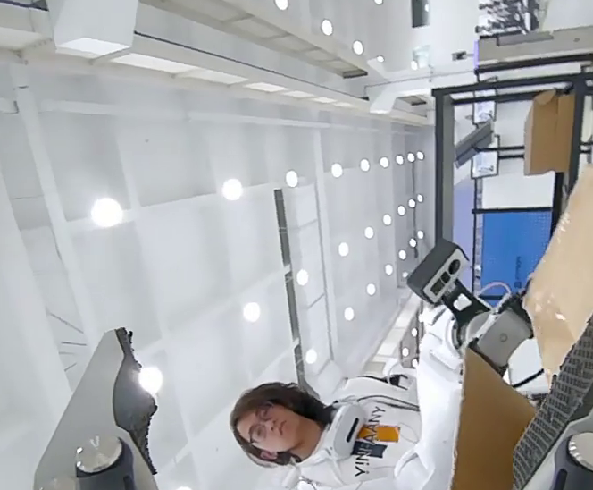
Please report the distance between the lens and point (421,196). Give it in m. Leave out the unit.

6.75

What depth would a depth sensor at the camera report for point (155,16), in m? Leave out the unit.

4.30

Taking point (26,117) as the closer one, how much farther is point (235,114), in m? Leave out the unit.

1.38

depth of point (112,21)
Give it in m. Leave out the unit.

3.57

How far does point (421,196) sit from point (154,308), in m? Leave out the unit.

4.44

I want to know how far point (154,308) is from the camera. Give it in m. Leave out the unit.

4.00

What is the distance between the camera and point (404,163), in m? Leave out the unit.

6.77

